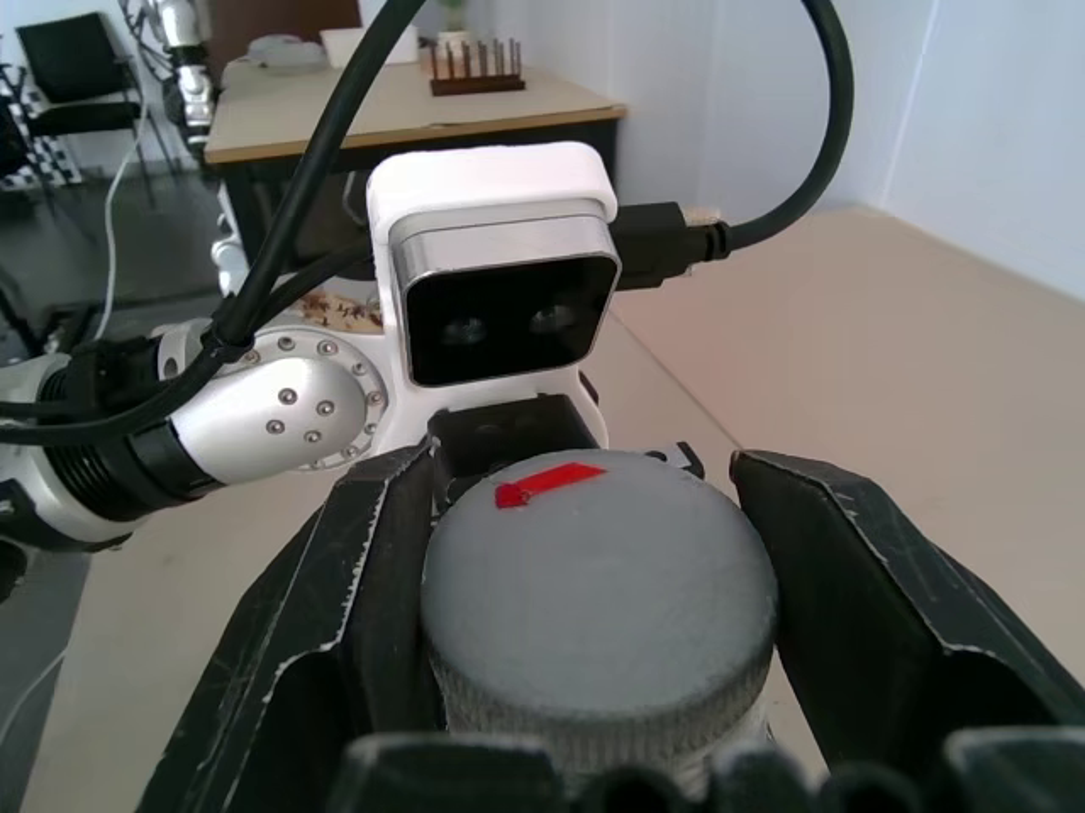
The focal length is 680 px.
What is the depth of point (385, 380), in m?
0.221
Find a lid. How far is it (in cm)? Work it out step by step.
Position in the image: (597, 595)
Edge pixels: (421, 602), (775, 628)
Apparent span = sqrt((775 - 421)^2 + (628 - 602)^2) = 355 px
Actual span ≈ 4.2 cm
Depth = focal length * actual span / apparent span = 680 * 4.2 / 355 = 8.0 cm
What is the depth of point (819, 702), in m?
0.077
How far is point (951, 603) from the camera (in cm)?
6.1
